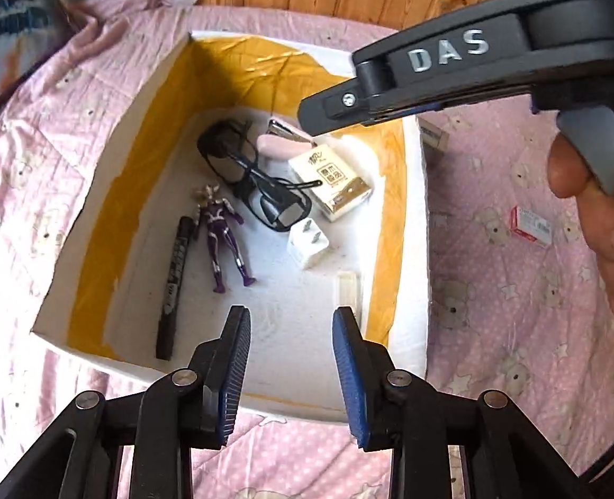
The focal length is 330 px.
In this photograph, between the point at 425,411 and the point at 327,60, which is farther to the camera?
the point at 327,60

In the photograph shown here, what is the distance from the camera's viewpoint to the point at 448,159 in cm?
40.0

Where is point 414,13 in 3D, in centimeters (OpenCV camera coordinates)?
(21.4, -44.7, 49.3)

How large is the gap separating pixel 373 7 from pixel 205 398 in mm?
667

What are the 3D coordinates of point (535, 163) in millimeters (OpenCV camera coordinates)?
(386, -137, 444)

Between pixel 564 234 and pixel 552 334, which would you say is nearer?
pixel 552 334

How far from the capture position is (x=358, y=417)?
0.072m

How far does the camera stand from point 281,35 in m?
0.464

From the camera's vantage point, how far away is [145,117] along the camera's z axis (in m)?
0.239

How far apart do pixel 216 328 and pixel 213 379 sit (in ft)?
0.676

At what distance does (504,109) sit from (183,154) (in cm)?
54.5

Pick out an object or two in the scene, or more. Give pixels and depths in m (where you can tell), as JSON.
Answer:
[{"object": "clear packet", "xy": [348, 291]}, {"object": "white box", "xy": [414, 220], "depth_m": 0.233}, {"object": "small red-and-white box", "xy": [531, 225], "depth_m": 0.374}, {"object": "black marker", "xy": [173, 288], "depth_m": 0.269}, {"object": "white plug", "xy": [311, 246], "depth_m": 0.288}]

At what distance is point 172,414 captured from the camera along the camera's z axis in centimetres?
6.5

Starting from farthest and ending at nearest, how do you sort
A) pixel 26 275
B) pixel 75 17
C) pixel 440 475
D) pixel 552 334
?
pixel 75 17, pixel 552 334, pixel 26 275, pixel 440 475

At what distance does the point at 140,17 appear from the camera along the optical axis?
1.417 ft

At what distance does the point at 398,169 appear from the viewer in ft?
0.909

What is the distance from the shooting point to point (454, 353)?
297mm

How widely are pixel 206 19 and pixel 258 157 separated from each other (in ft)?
1.149
